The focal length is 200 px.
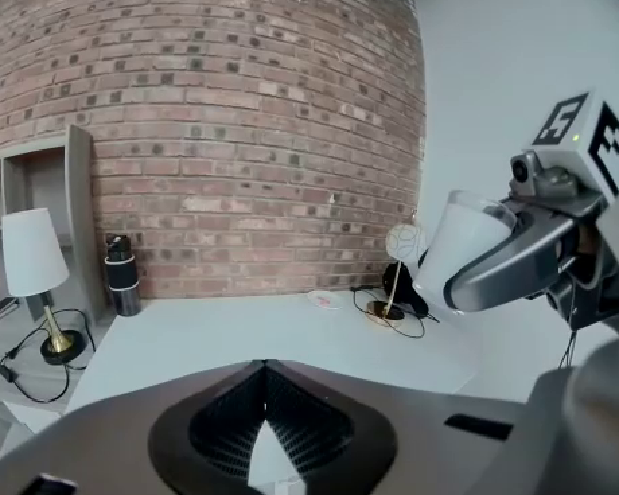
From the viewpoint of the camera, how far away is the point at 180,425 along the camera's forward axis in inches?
1.43

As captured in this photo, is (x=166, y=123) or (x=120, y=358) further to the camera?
(x=166, y=123)

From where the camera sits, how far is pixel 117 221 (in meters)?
0.46

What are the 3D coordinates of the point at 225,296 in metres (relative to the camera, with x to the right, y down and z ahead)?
(-0.311, 0.184, 0.698)

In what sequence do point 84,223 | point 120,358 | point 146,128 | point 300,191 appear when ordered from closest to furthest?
point 120,358
point 84,223
point 146,128
point 300,191

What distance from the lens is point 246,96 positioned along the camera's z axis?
1.847 ft

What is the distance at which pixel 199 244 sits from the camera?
0.61 m

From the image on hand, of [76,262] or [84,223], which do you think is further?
[84,223]

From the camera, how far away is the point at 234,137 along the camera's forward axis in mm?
582

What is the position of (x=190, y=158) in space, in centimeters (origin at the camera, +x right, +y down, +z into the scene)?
(-35.4, -28.8, 53.5)

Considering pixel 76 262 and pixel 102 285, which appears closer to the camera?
pixel 76 262

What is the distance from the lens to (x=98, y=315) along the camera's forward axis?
40.1 cm

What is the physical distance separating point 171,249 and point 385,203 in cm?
90.2

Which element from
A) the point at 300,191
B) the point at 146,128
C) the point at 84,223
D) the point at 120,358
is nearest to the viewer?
the point at 120,358

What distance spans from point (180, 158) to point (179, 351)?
0.56 meters

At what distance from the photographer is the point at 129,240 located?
446mm

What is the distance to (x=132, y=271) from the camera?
44.4 cm

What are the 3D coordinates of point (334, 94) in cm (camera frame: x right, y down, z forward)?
(11.6, -57.8, 69.6)

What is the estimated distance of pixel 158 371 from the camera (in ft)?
1.03

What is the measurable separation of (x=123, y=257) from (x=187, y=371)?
0.37 m

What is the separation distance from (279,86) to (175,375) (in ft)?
2.95

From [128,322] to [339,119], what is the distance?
1013mm

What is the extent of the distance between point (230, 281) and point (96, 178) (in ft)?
1.91
